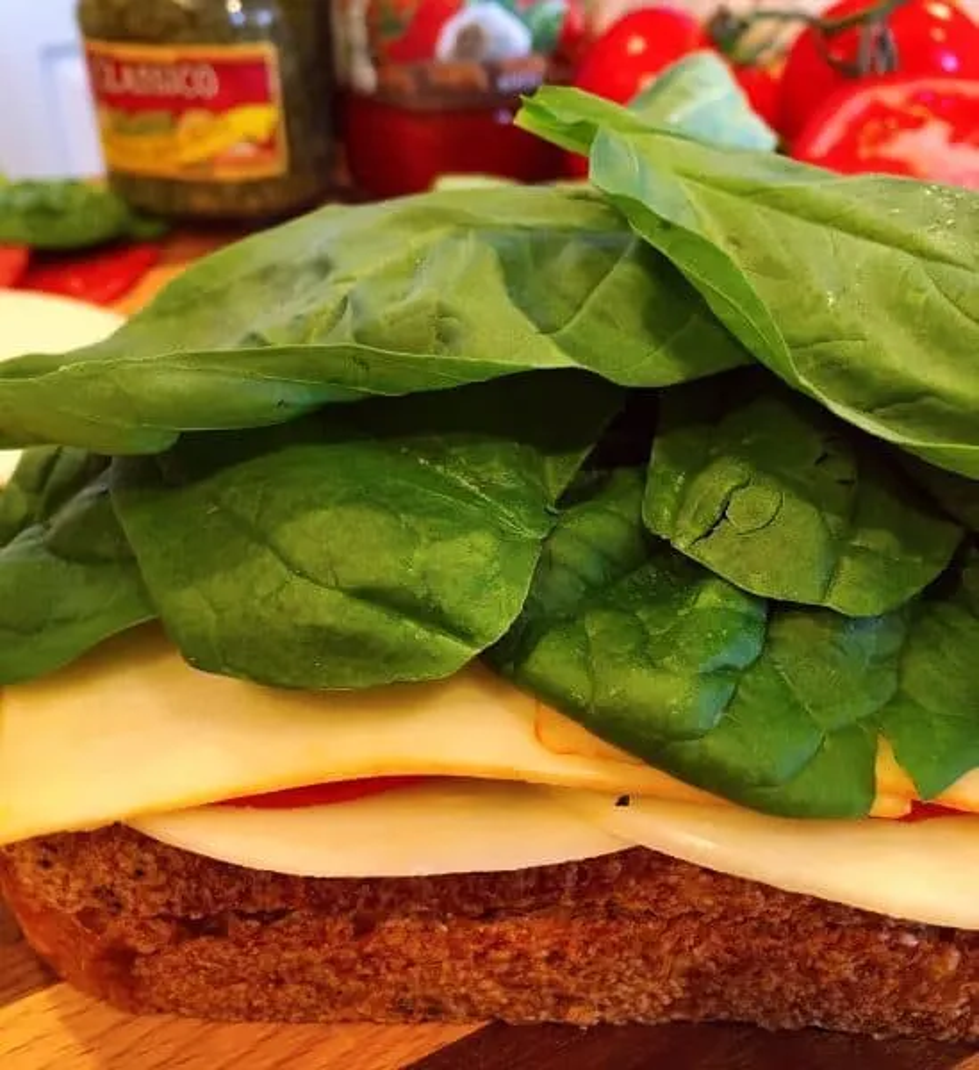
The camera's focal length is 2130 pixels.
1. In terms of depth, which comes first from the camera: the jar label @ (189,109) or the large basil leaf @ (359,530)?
The large basil leaf is in front.
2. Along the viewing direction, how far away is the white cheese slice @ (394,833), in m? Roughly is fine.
The camera is 0.27 metres from the white cheese slice @ (394,833).
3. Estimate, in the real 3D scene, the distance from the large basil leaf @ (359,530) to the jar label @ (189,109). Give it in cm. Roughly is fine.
I'd say 28 centimetres.
